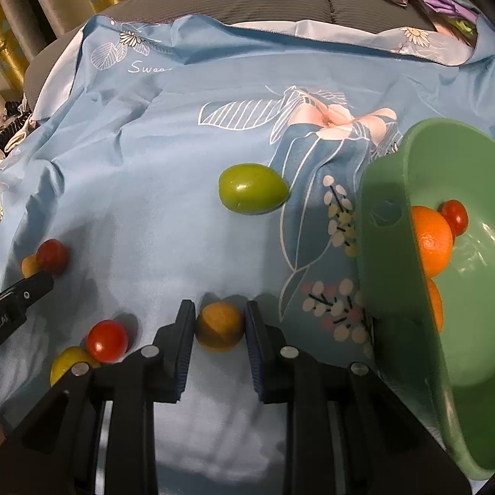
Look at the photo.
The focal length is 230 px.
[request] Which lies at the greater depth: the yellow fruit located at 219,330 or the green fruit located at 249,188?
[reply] The green fruit.
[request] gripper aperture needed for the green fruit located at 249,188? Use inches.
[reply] 1.8 inches.
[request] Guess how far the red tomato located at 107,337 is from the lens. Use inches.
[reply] 4.7 inches.
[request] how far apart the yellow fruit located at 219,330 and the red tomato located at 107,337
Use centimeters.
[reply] 6.7 centimeters.
